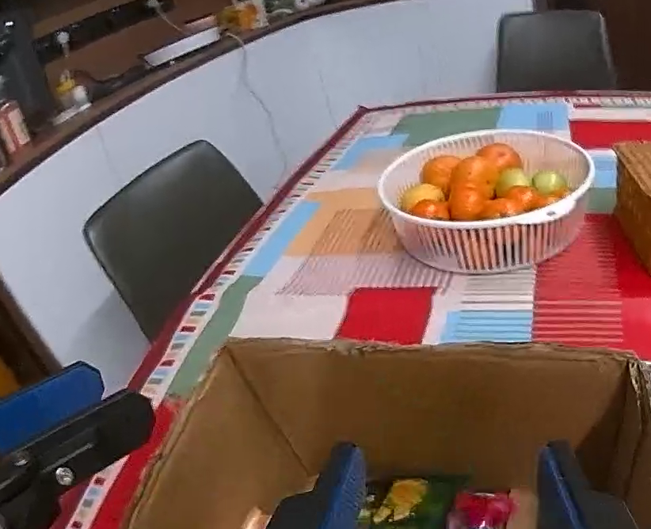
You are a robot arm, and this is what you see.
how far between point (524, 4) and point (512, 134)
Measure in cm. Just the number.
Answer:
129.2
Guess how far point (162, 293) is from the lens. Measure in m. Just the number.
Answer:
0.879
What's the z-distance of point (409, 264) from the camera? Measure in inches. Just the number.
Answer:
22.0
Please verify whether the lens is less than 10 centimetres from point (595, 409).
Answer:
no
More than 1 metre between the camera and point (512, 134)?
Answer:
no
